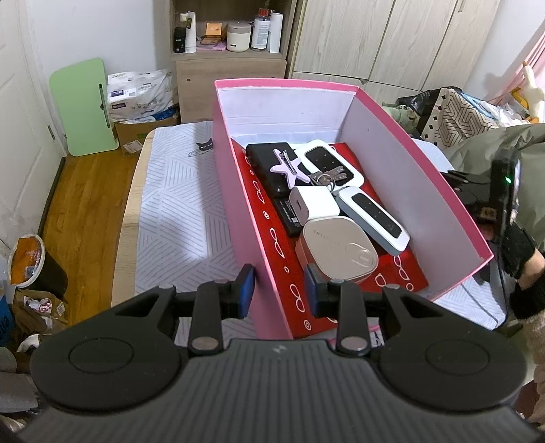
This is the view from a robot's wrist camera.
The range from the camera to the metallic case at 337,251 is 9.2 in.
The range from the camera to the spot at pixel 231,51 is 35.0 in.
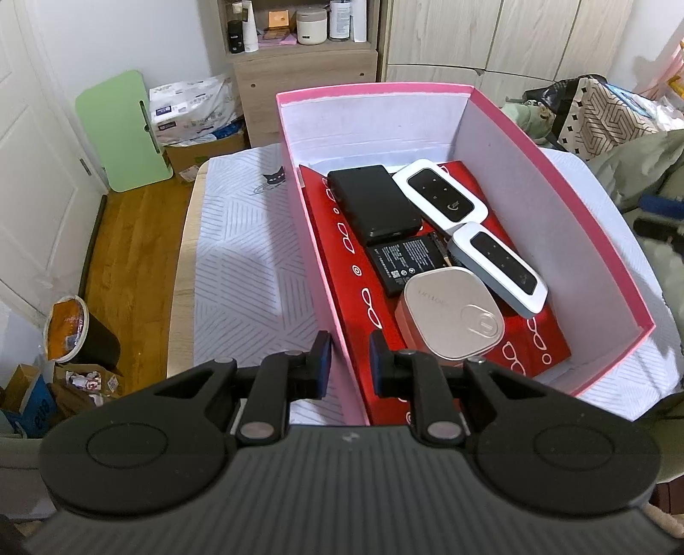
The range from the camera to the bed at 239,239 is 11.5 in.
The range from the camera to the spot at pixel 107,294 is 39.7 in.
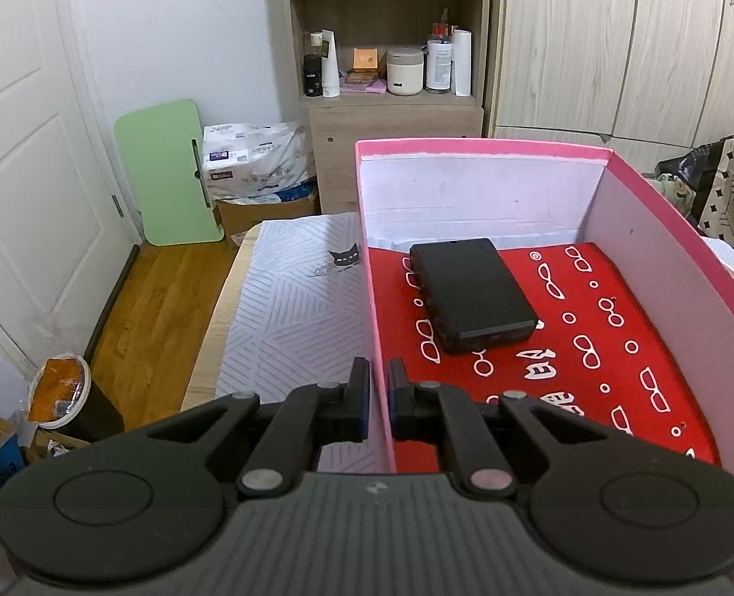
The range from the camera to the bin at 68,397 is 28.9 in.
The range from the camera to the green board at 173,173 is 50.0 in.
